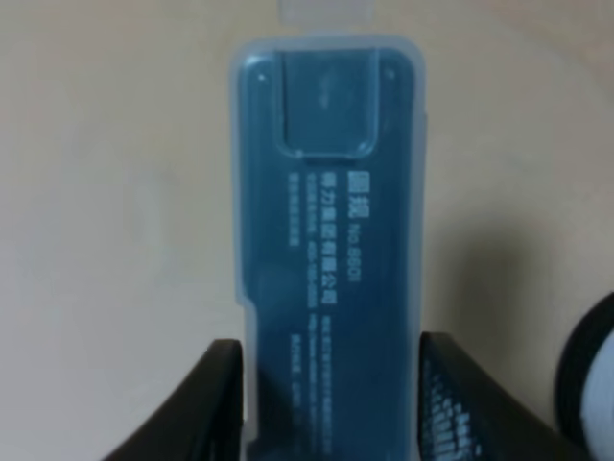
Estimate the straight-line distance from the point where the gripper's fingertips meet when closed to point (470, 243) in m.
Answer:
0.102

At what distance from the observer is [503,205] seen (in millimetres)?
202

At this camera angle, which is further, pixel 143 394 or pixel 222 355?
pixel 143 394

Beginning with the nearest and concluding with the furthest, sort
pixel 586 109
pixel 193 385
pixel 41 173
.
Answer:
1. pixel 193 385
2. pixel 586 109
3. pixel 41 173

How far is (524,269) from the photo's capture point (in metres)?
0.199

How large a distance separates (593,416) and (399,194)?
0.136 m

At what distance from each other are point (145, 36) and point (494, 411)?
0.197m

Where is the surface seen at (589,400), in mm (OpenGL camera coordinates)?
(91, -55, -192)

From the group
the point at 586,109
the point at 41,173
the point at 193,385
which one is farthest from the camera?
the point at 41,173

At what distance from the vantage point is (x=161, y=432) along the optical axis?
8.7cm

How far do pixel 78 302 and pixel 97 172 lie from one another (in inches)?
1.98

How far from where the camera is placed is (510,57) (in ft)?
0.681

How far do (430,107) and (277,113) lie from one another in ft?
0.403

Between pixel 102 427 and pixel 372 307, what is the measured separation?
15.3 centimetres

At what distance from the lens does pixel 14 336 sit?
0.740ft

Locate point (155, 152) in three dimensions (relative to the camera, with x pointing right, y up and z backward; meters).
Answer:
(-0.059, 0.030, -0.225)

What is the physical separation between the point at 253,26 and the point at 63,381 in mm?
152

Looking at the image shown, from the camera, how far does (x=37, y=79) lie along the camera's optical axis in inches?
9.34

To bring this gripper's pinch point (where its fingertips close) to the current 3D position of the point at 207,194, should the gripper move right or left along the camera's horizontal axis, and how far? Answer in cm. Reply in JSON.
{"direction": "left", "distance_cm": 4.1}

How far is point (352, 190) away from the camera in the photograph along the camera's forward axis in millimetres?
101

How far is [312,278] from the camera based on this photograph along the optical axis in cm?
10.4

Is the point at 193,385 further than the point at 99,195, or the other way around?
the point at 99,195

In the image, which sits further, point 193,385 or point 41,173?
point 41,173

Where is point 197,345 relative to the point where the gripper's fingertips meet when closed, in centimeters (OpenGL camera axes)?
(-4.3, -1.2, -9.4)

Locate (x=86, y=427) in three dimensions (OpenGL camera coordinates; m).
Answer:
(-0.082, -0.072, -0.217)

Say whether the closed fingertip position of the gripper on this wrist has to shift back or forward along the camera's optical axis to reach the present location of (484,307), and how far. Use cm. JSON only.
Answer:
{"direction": "forward", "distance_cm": 8.0}

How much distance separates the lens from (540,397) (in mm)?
194
